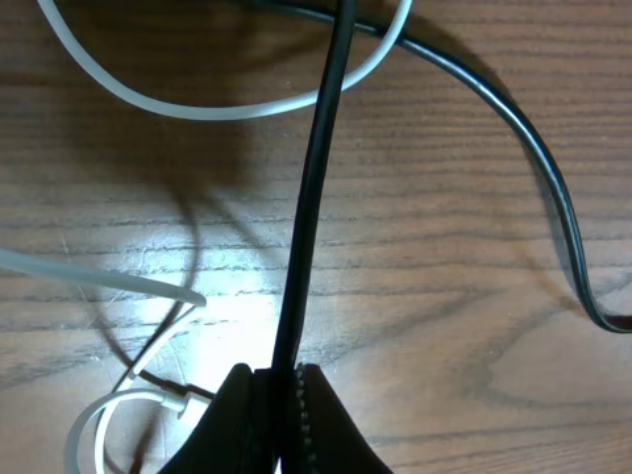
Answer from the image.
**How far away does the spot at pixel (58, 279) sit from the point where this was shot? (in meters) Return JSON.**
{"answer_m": 0.118}

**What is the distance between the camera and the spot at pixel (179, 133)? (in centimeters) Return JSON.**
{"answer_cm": 11.3}

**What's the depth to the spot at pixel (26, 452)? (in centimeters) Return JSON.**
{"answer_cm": 13.6}

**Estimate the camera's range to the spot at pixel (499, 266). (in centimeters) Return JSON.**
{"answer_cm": 16.6}

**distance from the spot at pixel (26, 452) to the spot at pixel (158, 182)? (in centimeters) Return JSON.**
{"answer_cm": 10.6}

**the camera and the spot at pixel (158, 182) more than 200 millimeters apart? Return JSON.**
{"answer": false}

